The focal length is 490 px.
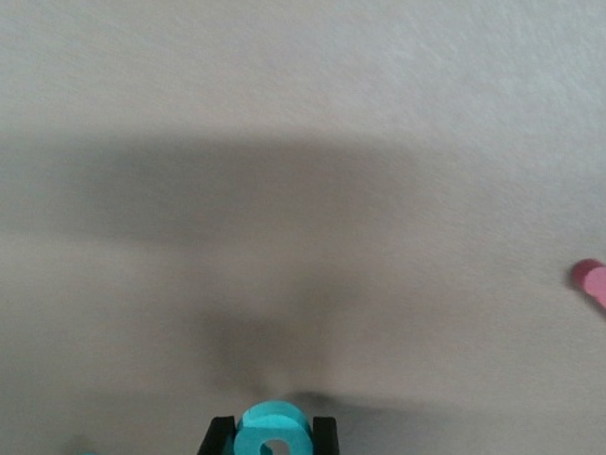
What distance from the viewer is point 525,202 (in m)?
0.141

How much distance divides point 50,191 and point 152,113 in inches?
1.68

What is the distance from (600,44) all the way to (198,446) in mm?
178

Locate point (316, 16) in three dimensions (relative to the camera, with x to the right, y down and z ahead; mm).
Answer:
(4, -57, 135)

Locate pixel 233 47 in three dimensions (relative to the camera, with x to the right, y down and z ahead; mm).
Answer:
(-19, -50, 139)

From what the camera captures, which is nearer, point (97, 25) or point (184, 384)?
point (97, 25)

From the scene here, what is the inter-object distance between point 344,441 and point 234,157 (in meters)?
0.104

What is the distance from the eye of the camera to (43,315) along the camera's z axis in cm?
16.5

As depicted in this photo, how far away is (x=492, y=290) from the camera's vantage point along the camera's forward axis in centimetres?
14.8

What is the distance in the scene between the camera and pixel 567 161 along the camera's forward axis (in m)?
0.137

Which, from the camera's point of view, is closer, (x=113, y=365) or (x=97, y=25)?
(x=97, y=25)

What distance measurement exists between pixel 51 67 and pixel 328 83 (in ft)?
0.268

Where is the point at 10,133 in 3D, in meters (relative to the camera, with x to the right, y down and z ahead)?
(-0.090, -0.029, 0.152)

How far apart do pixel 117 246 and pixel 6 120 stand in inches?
1.96

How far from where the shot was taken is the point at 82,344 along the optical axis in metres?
0.166

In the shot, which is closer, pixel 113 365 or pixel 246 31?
pixel 246 31

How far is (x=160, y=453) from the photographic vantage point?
6.84 inches

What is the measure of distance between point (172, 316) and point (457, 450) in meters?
0.108

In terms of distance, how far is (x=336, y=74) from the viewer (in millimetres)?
138

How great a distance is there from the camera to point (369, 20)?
0.134 meters

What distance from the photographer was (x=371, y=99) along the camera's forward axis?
139 millimetres
